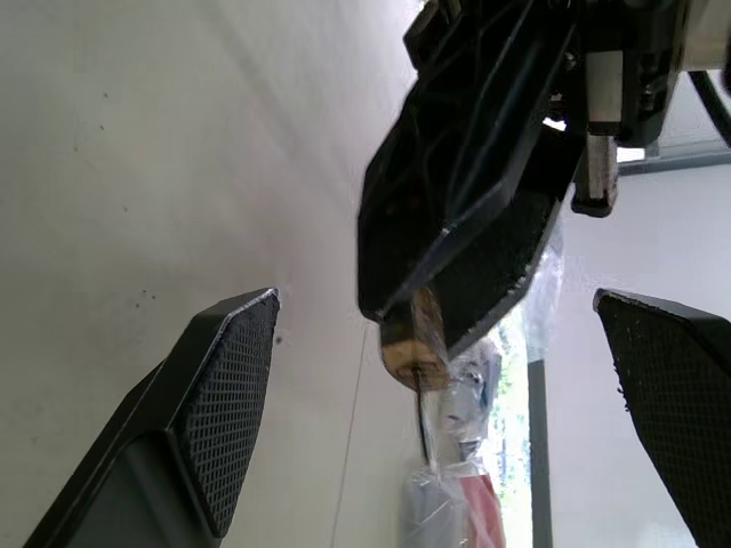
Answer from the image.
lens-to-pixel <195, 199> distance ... 0.160 meters
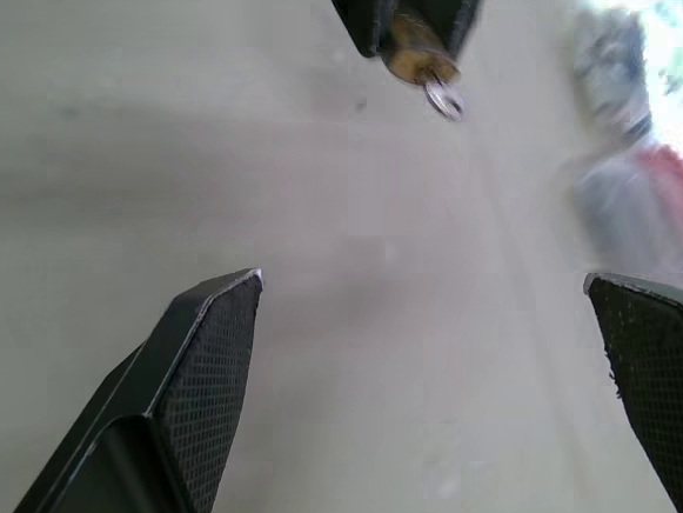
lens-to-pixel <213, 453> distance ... 0.073 meters
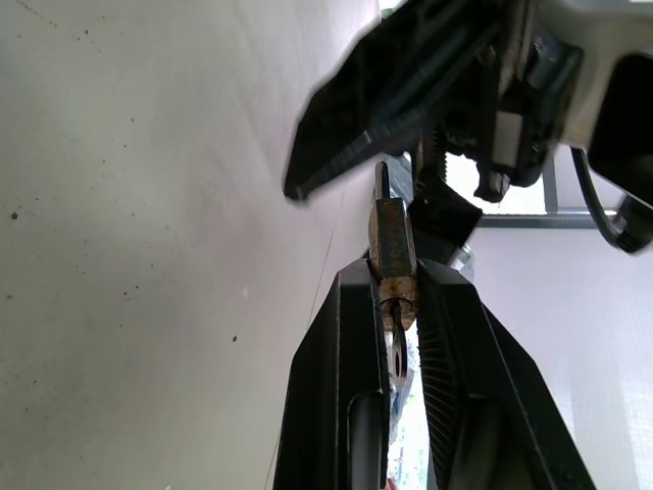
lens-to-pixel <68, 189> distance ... 0.118 meters
